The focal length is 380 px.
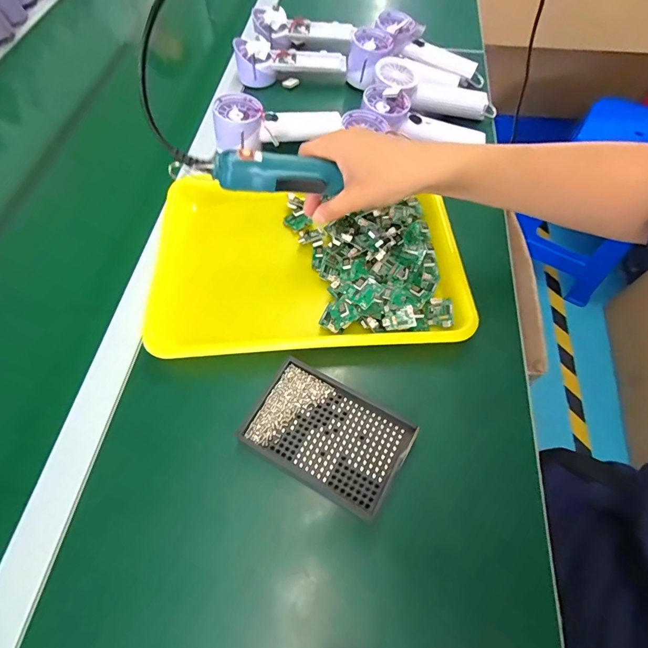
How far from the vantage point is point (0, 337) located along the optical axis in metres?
0.85

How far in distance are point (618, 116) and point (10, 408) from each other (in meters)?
1.65

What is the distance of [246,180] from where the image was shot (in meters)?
0.35

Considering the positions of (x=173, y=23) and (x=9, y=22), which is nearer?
(x=9, y=22)

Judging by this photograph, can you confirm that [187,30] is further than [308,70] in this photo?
Yes

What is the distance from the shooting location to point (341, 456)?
1.093 ft

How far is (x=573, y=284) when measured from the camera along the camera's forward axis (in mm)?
1221

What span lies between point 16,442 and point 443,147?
964 mm

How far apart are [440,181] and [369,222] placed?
4.26 inches

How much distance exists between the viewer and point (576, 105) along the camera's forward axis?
1201mm

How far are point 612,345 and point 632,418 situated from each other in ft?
0.79

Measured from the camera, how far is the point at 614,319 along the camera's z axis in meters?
1.18

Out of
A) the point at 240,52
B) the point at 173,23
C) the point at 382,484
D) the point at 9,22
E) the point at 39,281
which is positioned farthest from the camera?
the point at 173,23

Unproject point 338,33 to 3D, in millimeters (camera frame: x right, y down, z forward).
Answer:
(25, -494, 649)

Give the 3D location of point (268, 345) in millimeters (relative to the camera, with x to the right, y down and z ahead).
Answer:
(-54, 21, 369)

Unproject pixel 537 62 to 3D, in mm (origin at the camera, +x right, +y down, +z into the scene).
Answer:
(591, -721, 1051)

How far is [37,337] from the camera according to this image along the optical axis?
917 mm

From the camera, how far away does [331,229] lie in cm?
45.2

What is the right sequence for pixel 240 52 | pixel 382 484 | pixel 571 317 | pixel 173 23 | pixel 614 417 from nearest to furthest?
pixel 382 484
pixel 240 52
pixel 614 417
pixel 571 317
pixel 173 23

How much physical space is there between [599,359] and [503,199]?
1058mm

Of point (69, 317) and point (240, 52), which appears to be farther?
point (69, 317)

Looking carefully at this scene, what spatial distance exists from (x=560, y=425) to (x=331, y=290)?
0.98m

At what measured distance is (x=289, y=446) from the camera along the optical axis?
0.34m
